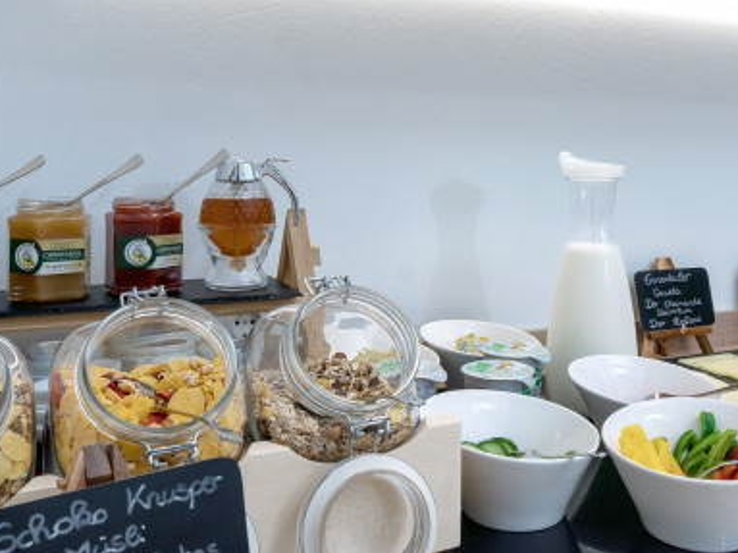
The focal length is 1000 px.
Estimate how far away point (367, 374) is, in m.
0.680
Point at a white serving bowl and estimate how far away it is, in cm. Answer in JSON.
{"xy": [698, 498], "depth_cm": 69.9}
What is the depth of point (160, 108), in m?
0.982
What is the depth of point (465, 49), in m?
1.137
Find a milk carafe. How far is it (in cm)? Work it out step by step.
Location: (588, 282)
Edge pixels: (579, 411), (598, 162)
Apparent size = sqrt((598 - 579)**2 + (411 - 162)**2) = 250 px
Physical size ~ 25.9 cm
Distance from the camera = focal length * physical size / apparent size = 1000 * 25.9 / 250 = 103.6 cm
